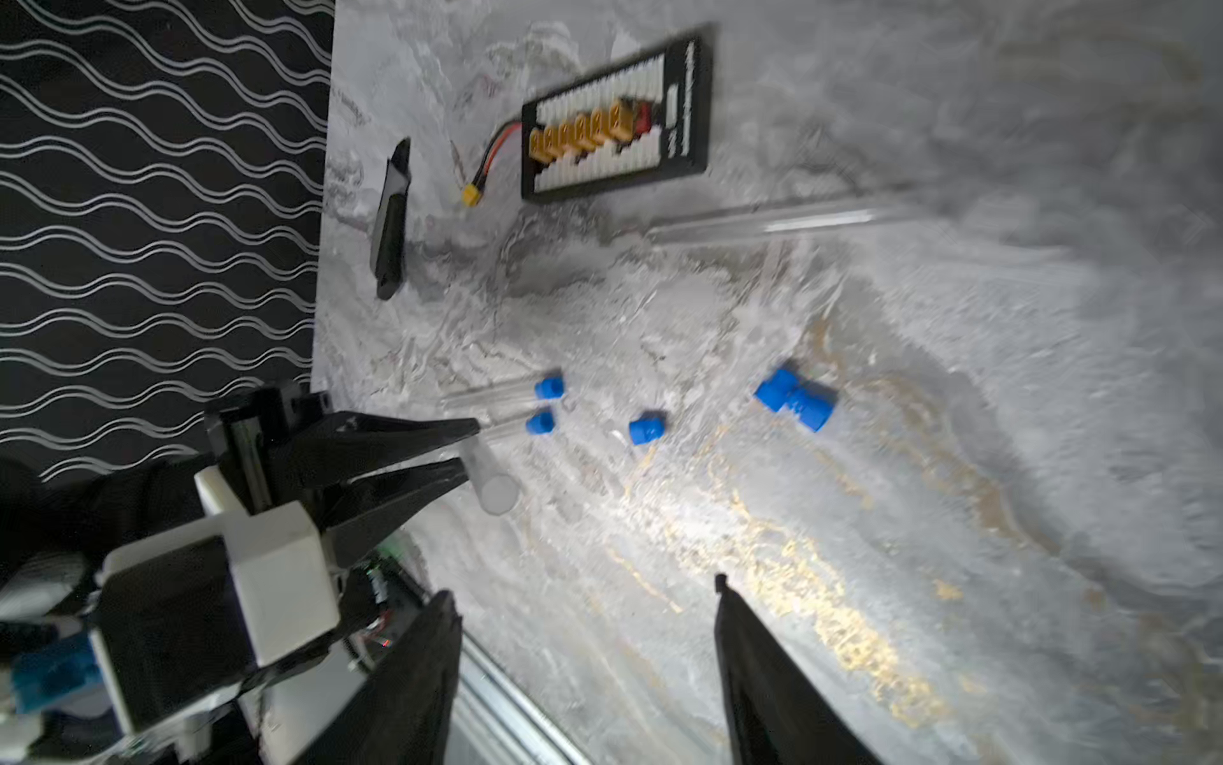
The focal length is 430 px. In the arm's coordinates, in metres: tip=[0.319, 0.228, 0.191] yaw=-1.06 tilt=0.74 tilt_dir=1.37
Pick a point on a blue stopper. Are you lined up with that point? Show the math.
Blue stopper: pixel (550, 389)
Where the gripper would land if lowered vertically: (779, 470)
Error right in the picture: about -0.165 m
Error up in the picture: about 0.039 m
Picture right, in the arm's axes = (cos(yaw), sin(yaw)) = (cos(-1.06), sin(-1.06)) = (0.489, -0.872)
Picture up, in the arm's axes = (-sin(yaw), cos(yaw)) = (0.872, 0.489)
Move = error right * picture right + error up * picture up = -0.165 * (0.489, -0.872) + 0.039 * (0.872, 0.489) = (-0.047, 0.163) m
Target = tip + move = (0.319, 0.228) + (-0.047, 0.163) = (0.272, 0.391) m
Distance to move = sqrt((-0.047)^2 + 0.163^2) = 0.170 m
Lined up (within 0.02 m)? 0.170 >= 0.02, so no
